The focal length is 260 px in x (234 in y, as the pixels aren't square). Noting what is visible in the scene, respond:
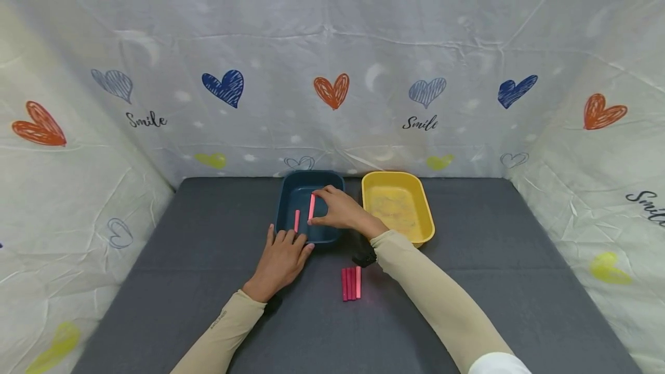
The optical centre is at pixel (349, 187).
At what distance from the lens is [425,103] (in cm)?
56.4

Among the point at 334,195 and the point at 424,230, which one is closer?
the point at 334,195

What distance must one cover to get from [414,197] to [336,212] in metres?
0.280

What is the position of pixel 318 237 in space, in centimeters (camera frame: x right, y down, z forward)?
(-7.5, 13.5, 61.9)

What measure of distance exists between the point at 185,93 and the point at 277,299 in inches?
19.43

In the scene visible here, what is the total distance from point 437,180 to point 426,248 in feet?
0.889

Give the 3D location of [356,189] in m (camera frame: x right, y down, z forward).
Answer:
(0.018, 0.007, 0.732)

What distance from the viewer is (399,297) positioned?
539 millimetres

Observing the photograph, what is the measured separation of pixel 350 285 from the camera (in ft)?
1.791

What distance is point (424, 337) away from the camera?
0.495 meters

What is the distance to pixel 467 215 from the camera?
0.705 m

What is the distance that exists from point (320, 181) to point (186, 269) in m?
0.382

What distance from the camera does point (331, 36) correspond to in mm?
449

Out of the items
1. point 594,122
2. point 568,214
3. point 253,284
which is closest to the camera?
point 253,284

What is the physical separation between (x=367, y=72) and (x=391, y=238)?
36.0 centimetres

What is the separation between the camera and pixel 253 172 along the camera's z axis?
73.0 cm

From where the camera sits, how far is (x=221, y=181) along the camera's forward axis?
758mm

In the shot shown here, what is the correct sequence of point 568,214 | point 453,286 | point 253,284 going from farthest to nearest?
1. point 568,214
2. point 253,284
3. point 453,286

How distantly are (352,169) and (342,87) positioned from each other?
260 mm

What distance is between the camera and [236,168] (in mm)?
708

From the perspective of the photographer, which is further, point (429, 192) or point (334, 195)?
point (429, 192)

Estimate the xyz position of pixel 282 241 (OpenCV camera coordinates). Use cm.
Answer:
(-14.2, 12.7, 53.5)

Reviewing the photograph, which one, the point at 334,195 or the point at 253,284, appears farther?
the point at 334,195
